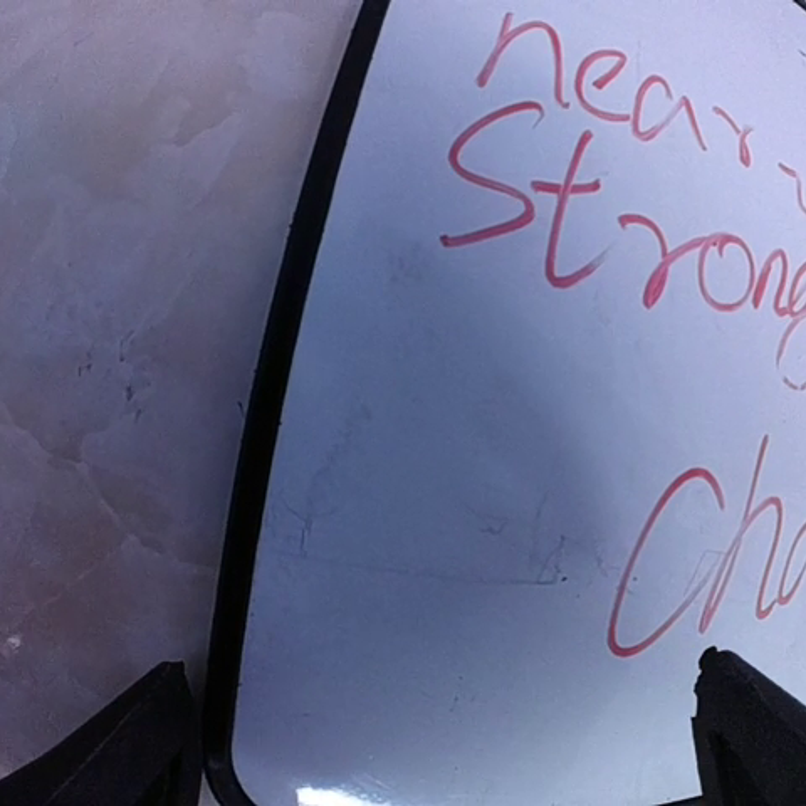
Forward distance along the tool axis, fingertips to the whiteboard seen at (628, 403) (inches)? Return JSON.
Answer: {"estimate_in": 2.0}
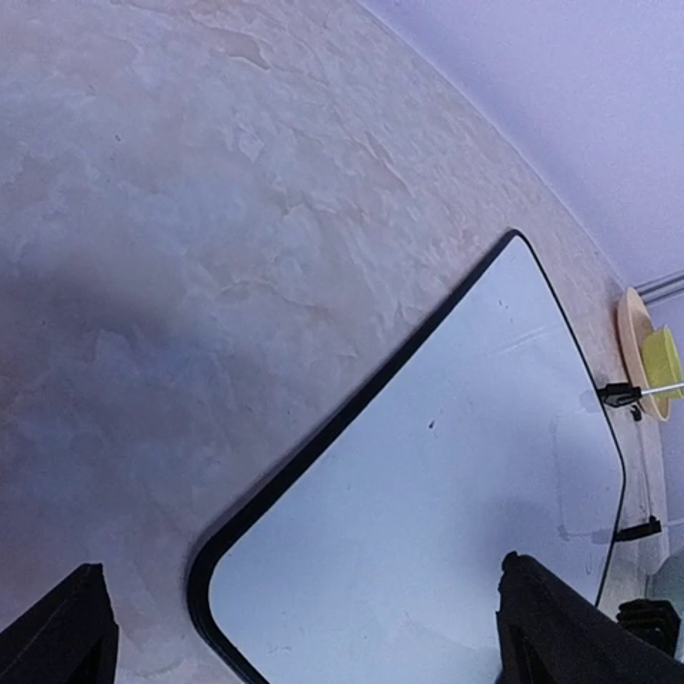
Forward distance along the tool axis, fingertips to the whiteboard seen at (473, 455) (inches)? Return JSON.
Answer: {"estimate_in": 6.1}
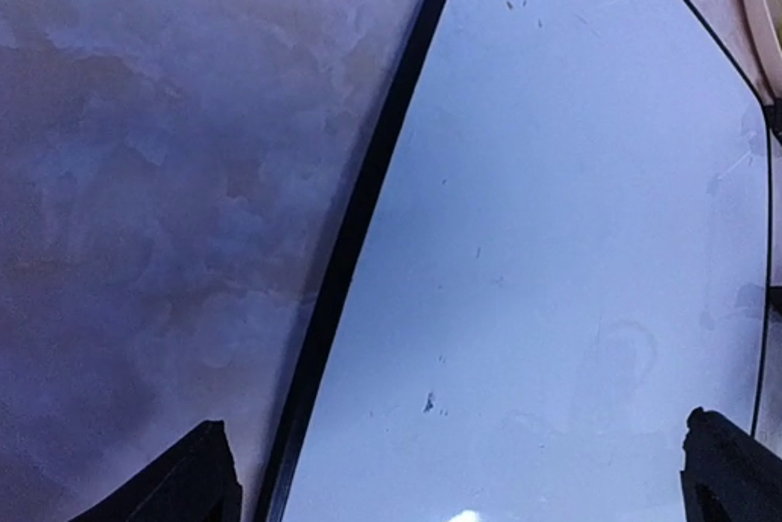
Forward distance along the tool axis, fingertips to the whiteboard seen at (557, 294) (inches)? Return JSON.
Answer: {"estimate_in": 3.5}
